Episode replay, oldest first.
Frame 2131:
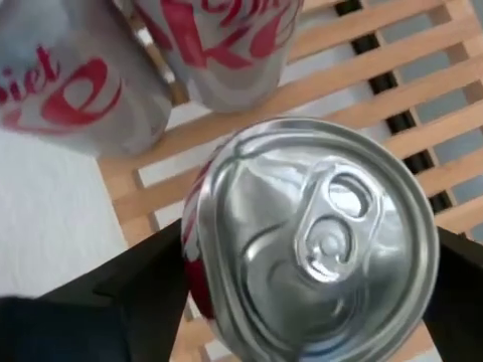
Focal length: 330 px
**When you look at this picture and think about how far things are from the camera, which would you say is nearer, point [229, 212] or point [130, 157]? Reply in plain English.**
That would be point [229, 212].

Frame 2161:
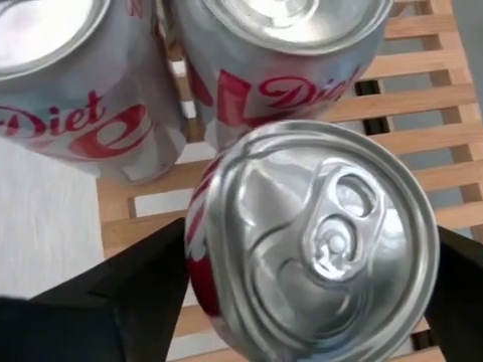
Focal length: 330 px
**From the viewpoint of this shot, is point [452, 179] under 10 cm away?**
No

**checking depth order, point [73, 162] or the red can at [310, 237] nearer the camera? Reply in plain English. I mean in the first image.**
The nearer one is the red can at [310, 237].

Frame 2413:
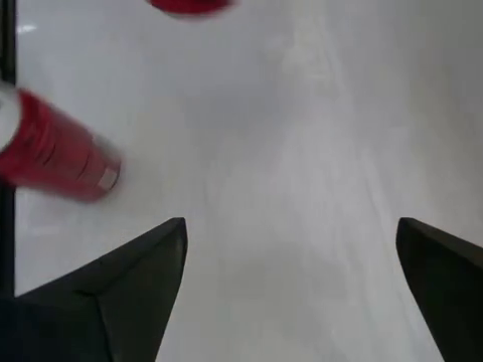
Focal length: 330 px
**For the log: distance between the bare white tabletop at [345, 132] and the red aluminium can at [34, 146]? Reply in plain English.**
Somewhere around 24.9 cm.

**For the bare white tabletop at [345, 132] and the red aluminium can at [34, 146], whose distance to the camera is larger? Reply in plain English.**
The bare white tabletop, by depth.

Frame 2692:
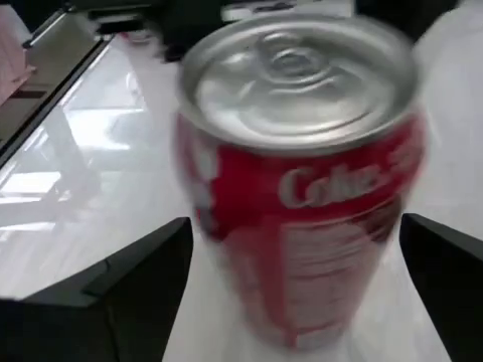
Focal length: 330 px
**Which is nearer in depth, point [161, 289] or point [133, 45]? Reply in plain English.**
point [161, 289]

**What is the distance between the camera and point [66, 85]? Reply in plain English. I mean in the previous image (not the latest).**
I'd say 36.3 cm.

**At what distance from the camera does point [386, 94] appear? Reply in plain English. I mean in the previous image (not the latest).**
It's about 30.9 cm away.

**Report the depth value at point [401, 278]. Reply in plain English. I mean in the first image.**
I'd say 7.1 cm.

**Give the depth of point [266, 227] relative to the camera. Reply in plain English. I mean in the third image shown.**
Estimated at 29.7 cm.

